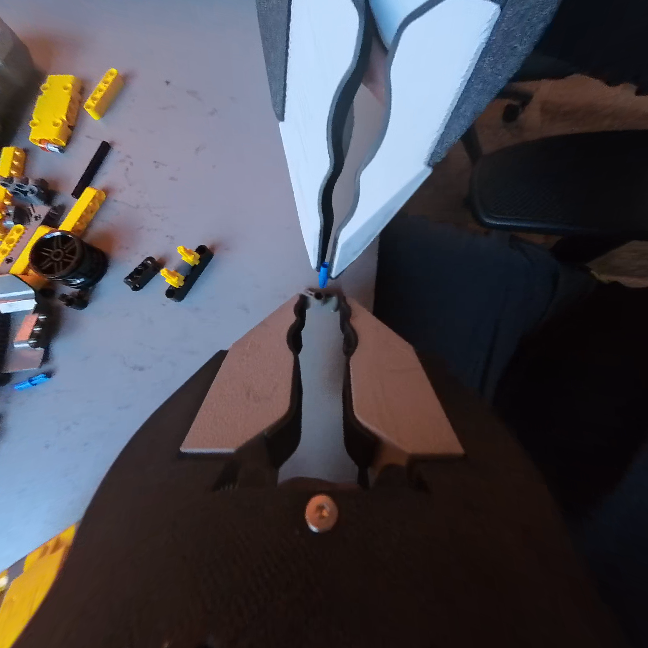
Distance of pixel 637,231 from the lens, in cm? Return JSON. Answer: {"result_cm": 21.3}
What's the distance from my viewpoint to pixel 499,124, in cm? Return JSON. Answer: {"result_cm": 97.7}
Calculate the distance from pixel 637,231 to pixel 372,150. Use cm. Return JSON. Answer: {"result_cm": 25.1}
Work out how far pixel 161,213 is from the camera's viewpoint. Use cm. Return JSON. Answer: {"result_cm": 18.5}
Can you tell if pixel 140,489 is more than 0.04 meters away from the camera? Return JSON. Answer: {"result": true}
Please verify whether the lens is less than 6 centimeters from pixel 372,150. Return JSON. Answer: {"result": false}
